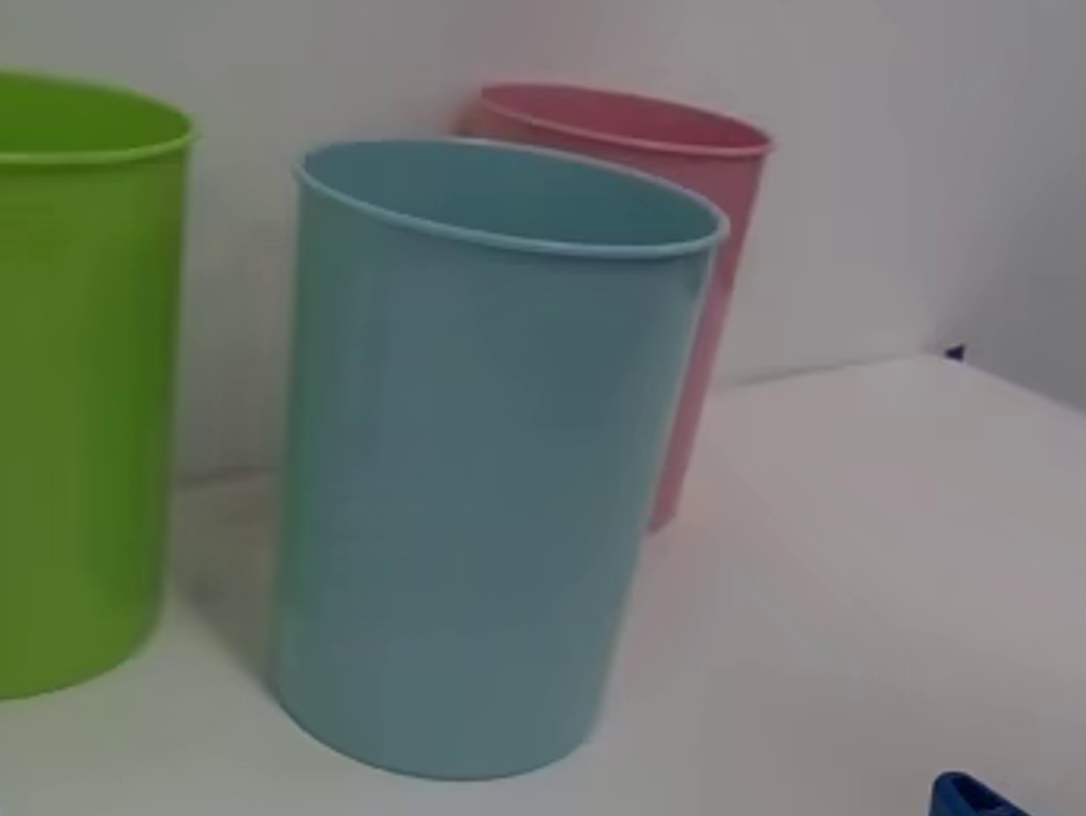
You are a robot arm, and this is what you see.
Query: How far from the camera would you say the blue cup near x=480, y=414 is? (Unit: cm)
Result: approx. 42.4 cm
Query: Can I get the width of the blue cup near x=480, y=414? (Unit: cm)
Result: approx. 14.1 cm
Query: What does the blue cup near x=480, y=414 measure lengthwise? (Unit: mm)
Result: approx. 266 mm
